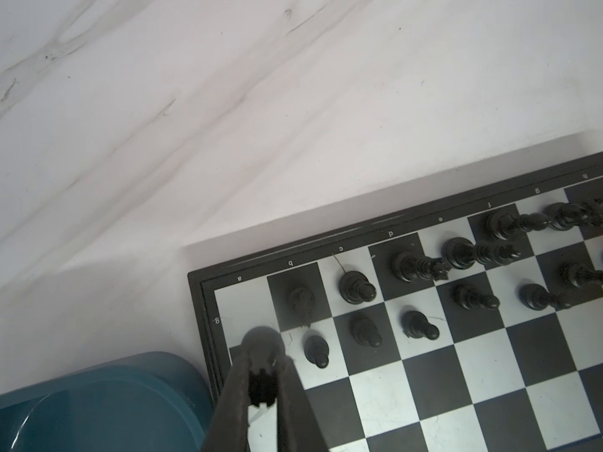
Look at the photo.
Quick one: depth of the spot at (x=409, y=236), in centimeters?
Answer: Approximately 20.4 centimeters.
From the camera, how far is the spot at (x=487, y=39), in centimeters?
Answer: Looks like 24.8 centimeters.
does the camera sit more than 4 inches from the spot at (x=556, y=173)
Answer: Yes.
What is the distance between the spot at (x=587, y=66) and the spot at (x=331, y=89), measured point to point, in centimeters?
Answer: Roughly 20.8 centimeters.
